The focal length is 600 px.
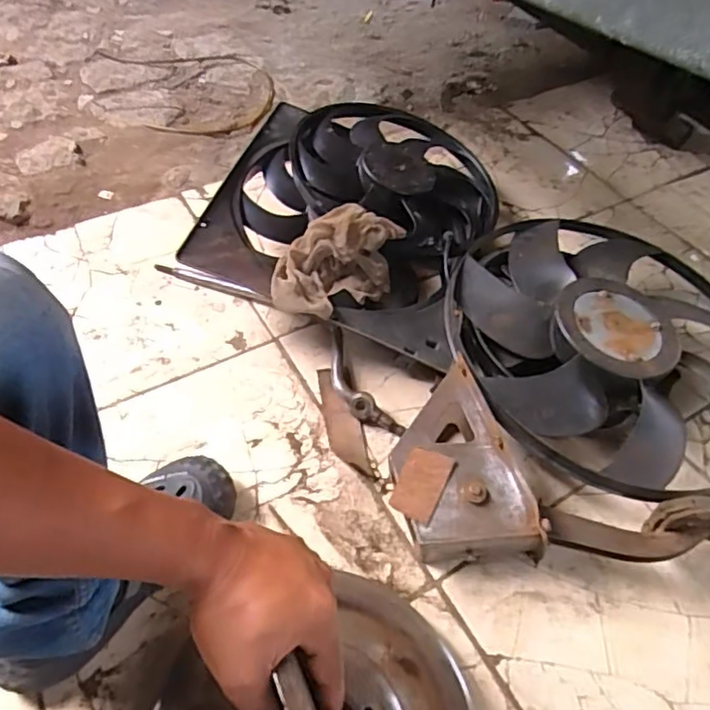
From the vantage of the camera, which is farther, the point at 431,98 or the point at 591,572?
the point at 431,98

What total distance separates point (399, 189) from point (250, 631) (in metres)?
0.733

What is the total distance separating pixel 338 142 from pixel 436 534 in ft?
2.078

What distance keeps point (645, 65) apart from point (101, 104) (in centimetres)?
102.2

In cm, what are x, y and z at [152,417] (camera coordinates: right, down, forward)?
(-26.9, 7.9, 79.5)

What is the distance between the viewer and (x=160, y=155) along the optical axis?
3.619 feet

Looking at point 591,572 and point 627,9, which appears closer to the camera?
point 627,9

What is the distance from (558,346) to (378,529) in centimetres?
34.5

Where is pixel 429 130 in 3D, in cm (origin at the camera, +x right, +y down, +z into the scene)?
(14.0, -42.5, 108.5)

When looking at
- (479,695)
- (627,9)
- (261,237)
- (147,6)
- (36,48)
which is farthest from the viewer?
(147,6)

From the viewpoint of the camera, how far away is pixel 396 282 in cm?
99.9

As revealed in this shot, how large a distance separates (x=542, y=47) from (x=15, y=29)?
4.018ft

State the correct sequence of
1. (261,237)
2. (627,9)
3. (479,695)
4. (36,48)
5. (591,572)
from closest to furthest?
(627,9)
(479,695)
(591,572)
(261,237)
(36,48)

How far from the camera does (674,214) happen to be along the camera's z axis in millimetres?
1101

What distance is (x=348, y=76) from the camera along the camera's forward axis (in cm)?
126.7

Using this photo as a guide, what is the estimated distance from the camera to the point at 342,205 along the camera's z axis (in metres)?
0.875

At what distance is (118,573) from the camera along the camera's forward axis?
337mm

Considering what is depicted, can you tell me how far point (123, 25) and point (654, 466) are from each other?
1424 millimetres

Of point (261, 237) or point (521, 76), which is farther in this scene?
point (521, 76)

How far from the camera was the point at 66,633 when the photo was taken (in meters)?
0.541

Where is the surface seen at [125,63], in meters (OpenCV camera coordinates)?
(-0.512, -0.652, 1.248)

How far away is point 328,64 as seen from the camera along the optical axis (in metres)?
1.326

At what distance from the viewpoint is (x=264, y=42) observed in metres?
1.386
